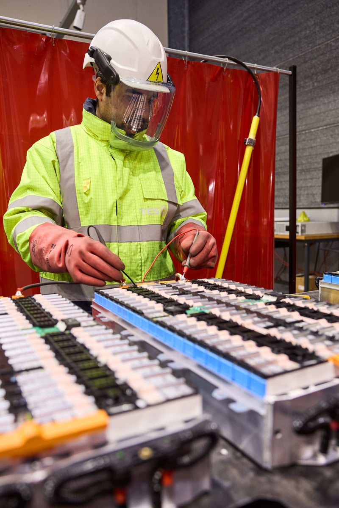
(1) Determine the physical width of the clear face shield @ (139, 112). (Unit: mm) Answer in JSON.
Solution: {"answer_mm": 244}
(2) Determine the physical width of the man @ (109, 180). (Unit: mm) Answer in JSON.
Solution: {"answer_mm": 568}
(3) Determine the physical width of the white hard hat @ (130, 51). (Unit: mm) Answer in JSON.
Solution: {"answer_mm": 250}
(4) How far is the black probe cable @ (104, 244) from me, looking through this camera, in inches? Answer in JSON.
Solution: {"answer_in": 65.2}
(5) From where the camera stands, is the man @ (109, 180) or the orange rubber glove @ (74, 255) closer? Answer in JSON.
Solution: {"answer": "orange rubber glove"}
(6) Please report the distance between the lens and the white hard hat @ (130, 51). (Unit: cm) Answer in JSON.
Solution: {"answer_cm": 169.6}
